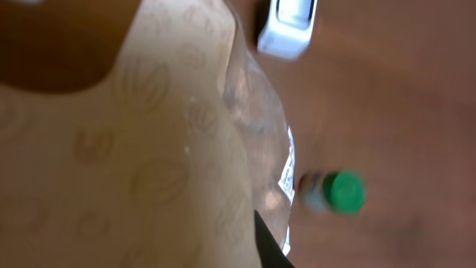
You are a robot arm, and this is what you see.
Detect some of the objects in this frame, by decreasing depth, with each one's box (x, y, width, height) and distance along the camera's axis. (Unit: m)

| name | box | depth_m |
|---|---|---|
| white plastic box | [257, 0, 61, 60] | 0.415 |
| green capped bottle | [300, 170, 66, 44] | 0.358 |

